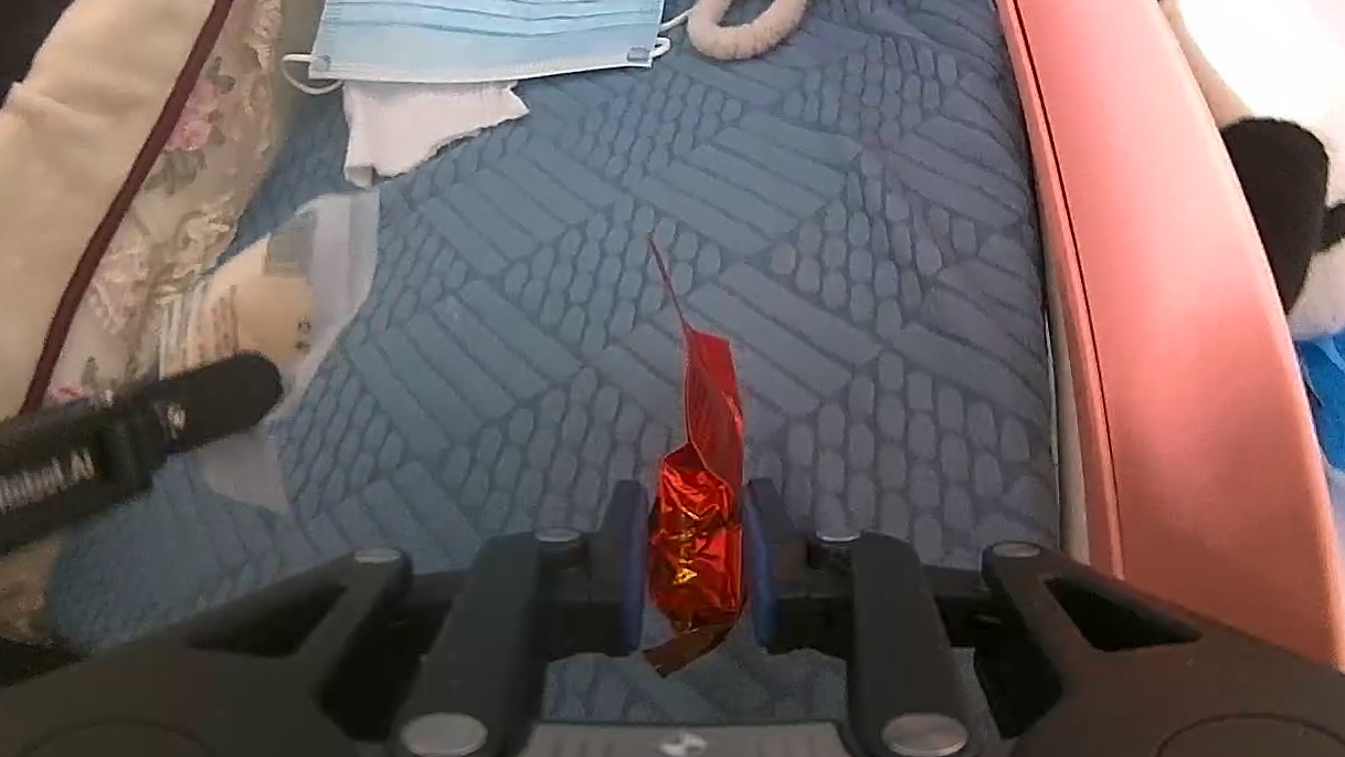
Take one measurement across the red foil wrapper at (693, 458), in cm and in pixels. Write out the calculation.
True size ≈ 1.4 cm
Opposite edges: (665, 458), (742, 458)
Size in the image = 742 - 665 = 77 px
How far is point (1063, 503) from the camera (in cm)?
19.9
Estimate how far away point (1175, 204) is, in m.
0.127
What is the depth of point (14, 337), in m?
0.245
